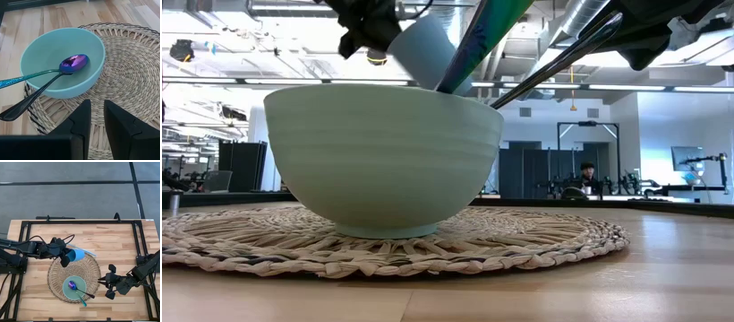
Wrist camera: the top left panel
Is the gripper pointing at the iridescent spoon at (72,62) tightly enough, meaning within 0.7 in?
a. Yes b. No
b.
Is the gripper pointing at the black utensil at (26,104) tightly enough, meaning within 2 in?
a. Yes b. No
b.
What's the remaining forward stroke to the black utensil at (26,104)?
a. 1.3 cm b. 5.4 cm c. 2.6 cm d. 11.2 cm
b.
